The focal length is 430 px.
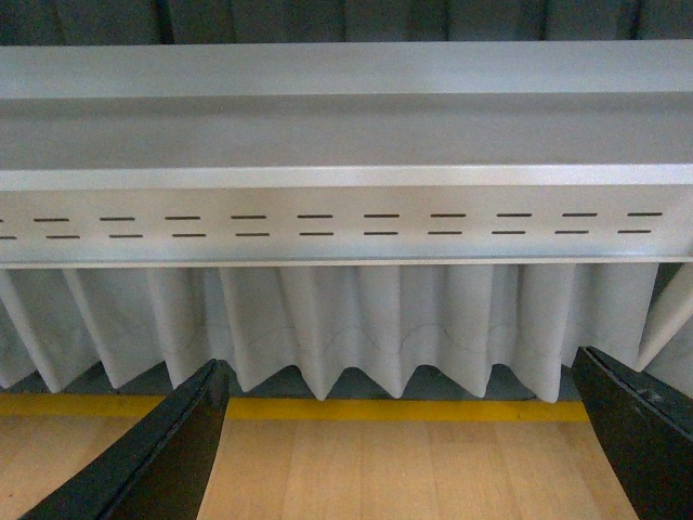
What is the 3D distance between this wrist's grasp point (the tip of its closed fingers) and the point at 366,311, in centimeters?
63.8

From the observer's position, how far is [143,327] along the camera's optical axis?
2.701 ft

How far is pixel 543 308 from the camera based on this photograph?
704mm

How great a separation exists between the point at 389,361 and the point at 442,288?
0.517ft

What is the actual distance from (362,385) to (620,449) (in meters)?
0.78

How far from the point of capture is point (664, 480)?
0.246 ft

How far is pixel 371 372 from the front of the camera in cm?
78.7

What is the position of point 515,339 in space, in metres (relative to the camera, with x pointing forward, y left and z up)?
(0.793, -0.312, -0.137)

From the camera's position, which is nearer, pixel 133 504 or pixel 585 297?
pixel 133 504

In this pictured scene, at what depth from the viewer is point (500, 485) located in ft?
2.23

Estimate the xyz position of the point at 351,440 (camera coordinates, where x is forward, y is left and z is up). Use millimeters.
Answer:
(743, -8, -303)

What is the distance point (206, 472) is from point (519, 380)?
85.2cm

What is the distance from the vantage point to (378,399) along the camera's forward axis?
80.7 centimetres

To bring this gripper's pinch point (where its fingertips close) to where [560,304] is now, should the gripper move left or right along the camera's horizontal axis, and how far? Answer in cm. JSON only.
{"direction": "right", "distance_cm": 33.4}

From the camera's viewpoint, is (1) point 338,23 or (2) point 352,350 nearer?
(1) point 338,23

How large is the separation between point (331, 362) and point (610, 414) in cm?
72.5

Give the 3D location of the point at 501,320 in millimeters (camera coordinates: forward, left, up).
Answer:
(775, -279, -99)

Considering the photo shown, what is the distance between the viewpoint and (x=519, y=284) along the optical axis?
0.73 metres

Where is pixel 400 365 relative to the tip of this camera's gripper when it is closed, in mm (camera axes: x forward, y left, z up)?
(665, -87, -156)

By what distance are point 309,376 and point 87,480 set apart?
2.435 feet

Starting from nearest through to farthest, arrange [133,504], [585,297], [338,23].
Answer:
[133,504] < [338,23] < [585,297]

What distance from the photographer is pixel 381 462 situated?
0.71 m

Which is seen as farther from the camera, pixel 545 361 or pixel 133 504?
pixel 545 361

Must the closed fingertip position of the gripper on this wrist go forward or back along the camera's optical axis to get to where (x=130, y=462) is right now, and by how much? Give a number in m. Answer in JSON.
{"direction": "back", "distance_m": 0.033}

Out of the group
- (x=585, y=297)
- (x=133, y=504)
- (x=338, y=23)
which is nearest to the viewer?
(x=133, y=504)

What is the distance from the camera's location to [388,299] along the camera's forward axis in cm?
70.9

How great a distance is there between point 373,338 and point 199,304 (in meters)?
0.32
